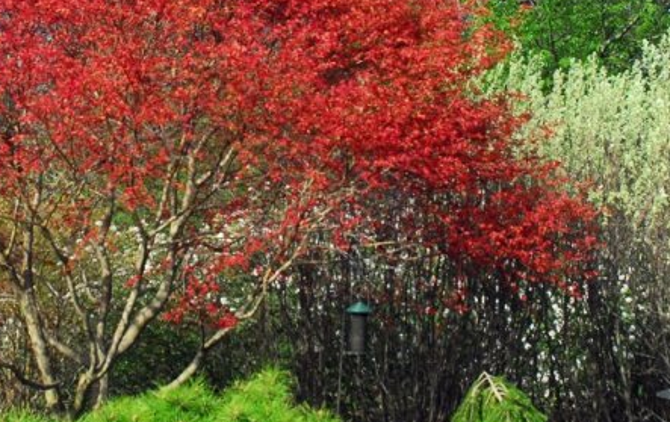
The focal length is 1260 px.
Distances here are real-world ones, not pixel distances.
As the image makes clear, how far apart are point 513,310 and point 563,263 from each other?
0.77 m

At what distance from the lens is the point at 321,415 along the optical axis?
237 inches

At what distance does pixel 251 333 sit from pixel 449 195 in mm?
1742

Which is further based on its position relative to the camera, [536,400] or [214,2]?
[536,400]

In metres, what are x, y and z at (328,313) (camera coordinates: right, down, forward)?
(-0.04, 0.69, 8.52)

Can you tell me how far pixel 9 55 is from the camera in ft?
20.8

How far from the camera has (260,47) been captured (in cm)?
656

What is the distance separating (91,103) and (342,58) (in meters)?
1.61

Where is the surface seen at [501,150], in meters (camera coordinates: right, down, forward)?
(0.98, -0.36, 7.69)

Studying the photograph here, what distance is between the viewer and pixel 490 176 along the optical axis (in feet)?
24.7

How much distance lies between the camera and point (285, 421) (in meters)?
5.77

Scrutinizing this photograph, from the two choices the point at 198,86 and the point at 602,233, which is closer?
the point at 198,86

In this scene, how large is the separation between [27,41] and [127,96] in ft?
1.94

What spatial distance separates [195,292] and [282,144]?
1.52 meters

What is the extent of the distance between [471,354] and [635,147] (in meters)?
1.78

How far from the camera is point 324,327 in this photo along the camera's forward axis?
8.54 meters

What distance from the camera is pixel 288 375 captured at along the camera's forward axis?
6824mm

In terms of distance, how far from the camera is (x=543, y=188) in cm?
824

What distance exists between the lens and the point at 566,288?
8.24 metres

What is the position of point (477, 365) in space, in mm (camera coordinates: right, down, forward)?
(928, 1016, 8466)

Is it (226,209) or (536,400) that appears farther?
(536,400)
